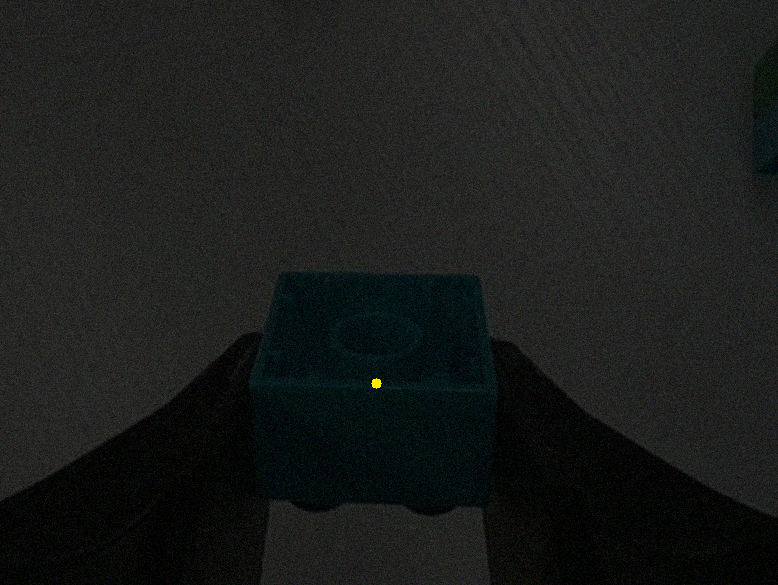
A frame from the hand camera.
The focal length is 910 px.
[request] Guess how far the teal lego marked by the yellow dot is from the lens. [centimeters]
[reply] 11.5 cm
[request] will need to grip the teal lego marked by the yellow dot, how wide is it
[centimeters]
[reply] 3.1 cm
